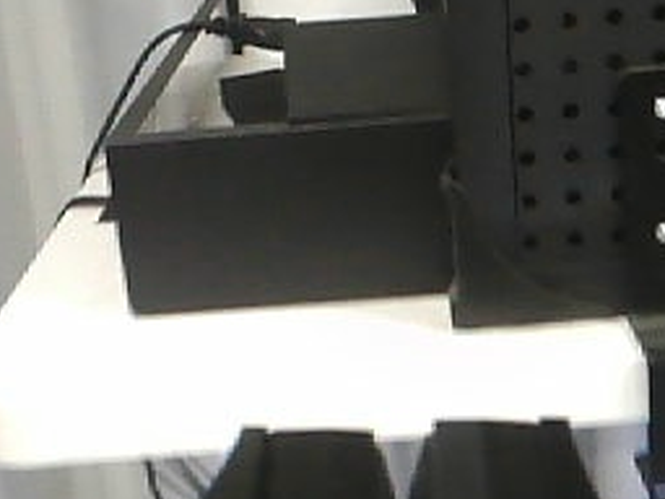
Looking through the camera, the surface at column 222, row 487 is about 0.103 m away.
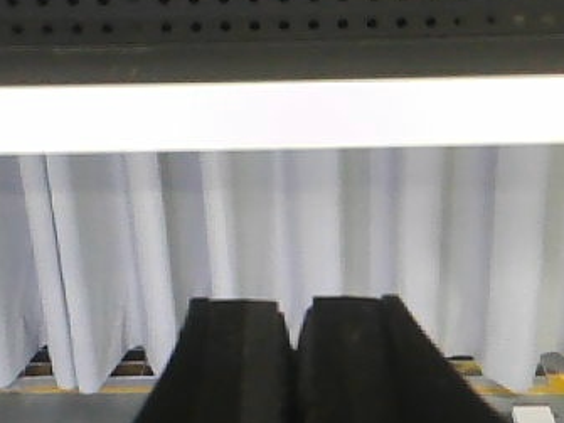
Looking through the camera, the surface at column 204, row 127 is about 0.442 m away.
